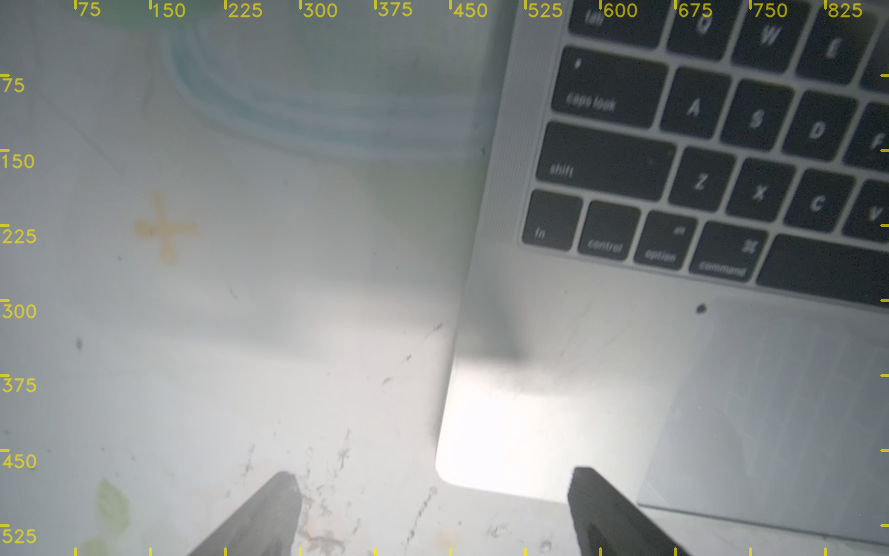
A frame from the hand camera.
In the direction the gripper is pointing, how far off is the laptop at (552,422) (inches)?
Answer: 1.0
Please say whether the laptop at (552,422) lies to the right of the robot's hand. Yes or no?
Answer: yes
